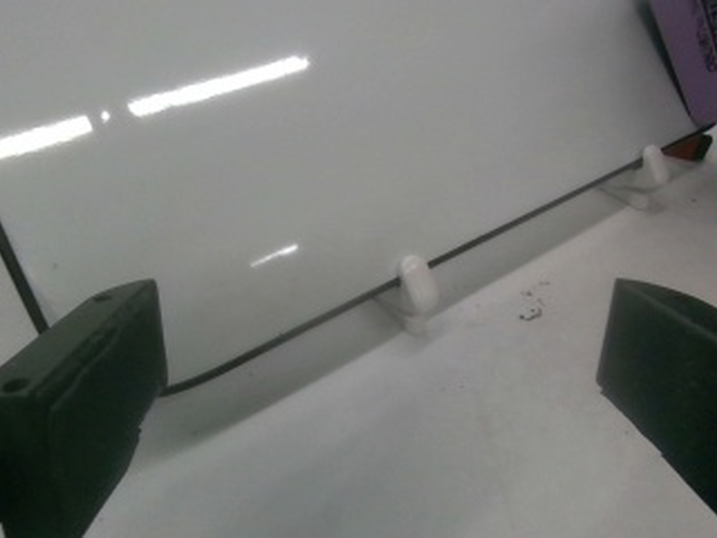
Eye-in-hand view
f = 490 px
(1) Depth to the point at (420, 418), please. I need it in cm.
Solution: About 18.0 cm from the camera.
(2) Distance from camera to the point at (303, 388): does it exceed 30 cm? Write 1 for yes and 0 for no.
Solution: 0
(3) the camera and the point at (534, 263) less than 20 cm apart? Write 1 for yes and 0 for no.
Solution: 0
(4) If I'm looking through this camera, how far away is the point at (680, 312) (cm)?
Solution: The depth is 8.0 cm.
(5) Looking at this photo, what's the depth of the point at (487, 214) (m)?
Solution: Depth: 0.215 m.
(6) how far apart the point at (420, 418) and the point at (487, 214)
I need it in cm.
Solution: The distance is about 9.3 cm.
